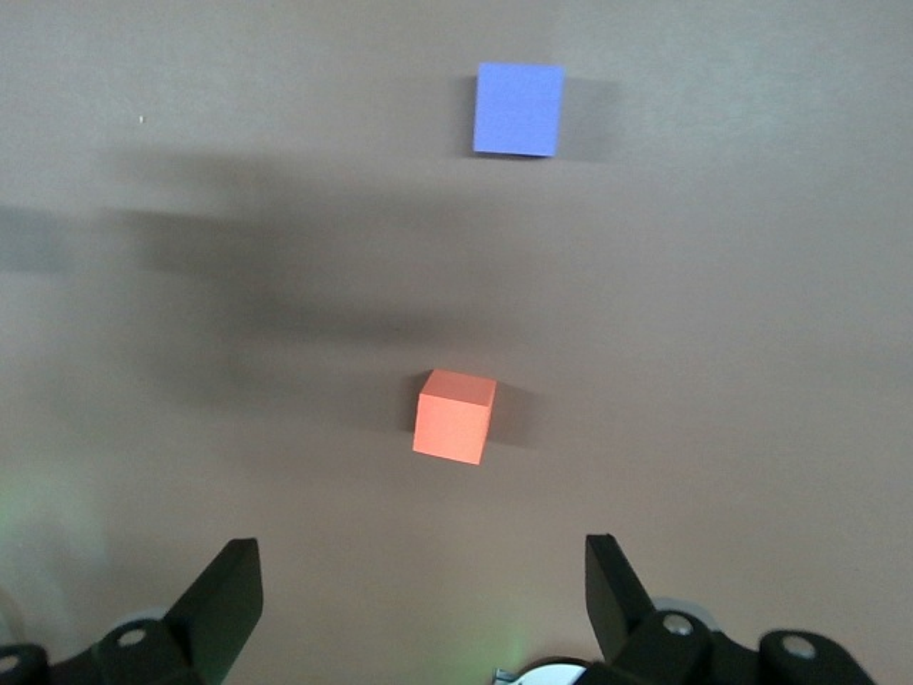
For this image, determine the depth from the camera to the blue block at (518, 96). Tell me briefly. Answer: Somewhere near 39.2 centimeters.
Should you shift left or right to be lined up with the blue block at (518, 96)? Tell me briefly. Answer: From what I can see, right.
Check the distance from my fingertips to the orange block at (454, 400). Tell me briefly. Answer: About 32.4 centimeters from the orange block at (454, 400).
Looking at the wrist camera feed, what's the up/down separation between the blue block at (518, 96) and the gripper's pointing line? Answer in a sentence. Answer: I'd say 20.9 centimeters up.
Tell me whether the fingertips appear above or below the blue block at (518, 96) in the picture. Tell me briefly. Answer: The fingertips appear below the blue block at (518, 96) in the picture.
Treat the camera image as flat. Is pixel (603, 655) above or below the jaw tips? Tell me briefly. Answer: Pixel (603, 655) appears below the jaw tips in the camera image.
